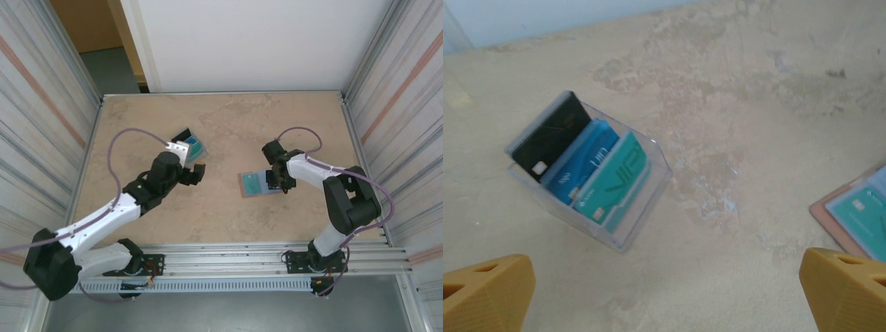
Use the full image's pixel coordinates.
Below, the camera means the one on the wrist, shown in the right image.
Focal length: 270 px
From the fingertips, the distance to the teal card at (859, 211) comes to 0.27 m.
